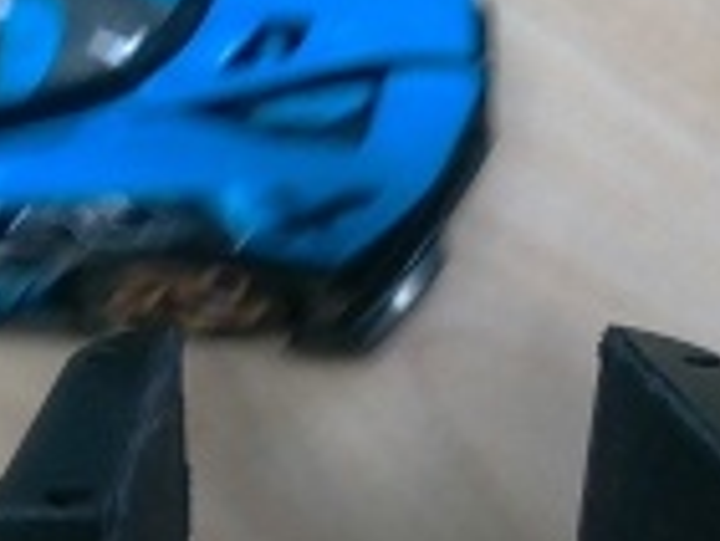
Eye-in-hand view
(1) Determine whether the spot at x=640, y=273 is positioned at a distance of less than 0.23m from the camera. Yes or no?
Solution: yes
(2) The spot at x=625, y=512 or the spot at x=252, y=318: which one is farther away from the camera?
Solution: the spot at x=252, y=318
(3) What's the depth of the spot at x=543, y=431 in this frame?
Solution: 0.123m
(4) camera distance: the spot at x=79, y=456 less than the spot at x=283, y=278? Yes or no?
Solution: yes
(5) The spot at x=283, y=278 from the spot at x=543, y=431, distance?
Solution: 0.036m
